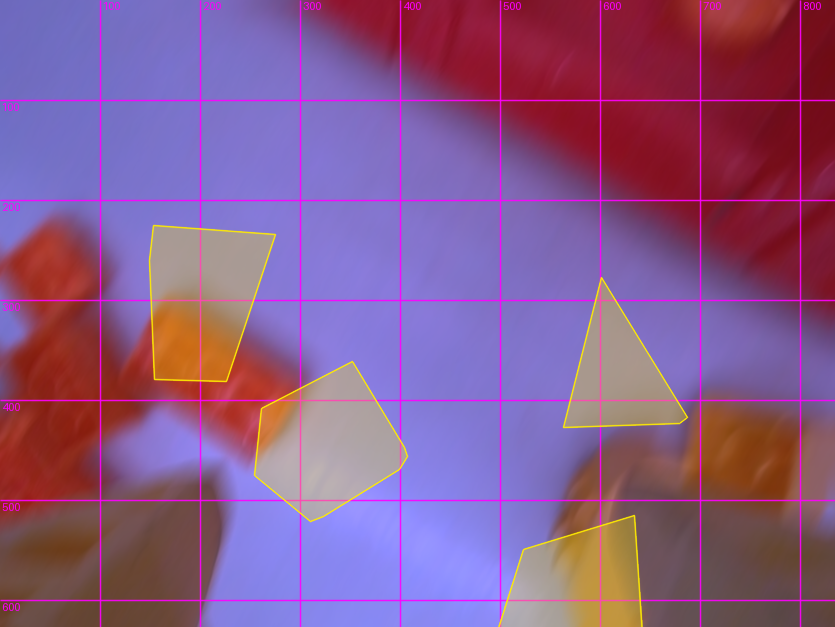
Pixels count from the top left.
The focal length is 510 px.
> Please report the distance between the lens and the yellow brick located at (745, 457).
approx. 15.9 cm
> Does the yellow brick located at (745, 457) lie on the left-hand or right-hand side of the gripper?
right
